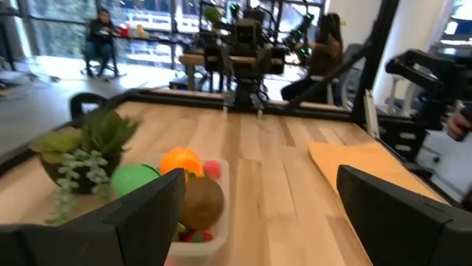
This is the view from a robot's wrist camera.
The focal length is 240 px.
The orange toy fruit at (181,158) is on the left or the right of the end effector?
left
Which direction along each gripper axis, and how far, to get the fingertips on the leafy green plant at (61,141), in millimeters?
left: 249; down: 61; forward: 198
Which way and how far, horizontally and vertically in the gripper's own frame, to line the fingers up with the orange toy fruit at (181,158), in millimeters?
left: 79; down: 67
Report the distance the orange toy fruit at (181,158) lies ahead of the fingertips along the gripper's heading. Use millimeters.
161
